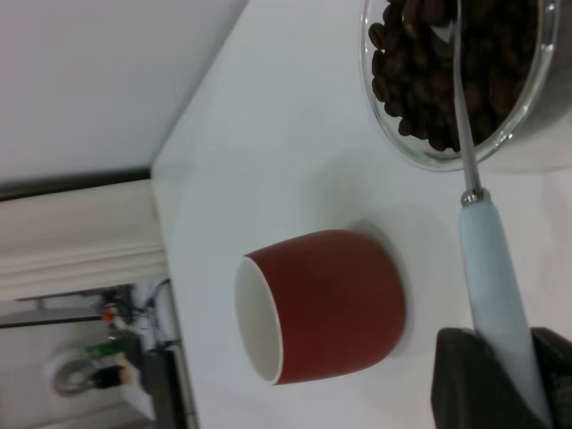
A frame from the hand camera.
1. what depth is the spot at (346, 196) at
Measure in inches.
15.1
2. Depth estimate for the spot at (350, 117), please. Measure in inches.
14.4
3. So how far away from us is the spot at (435, 264) in this picture, in inches?
12.2
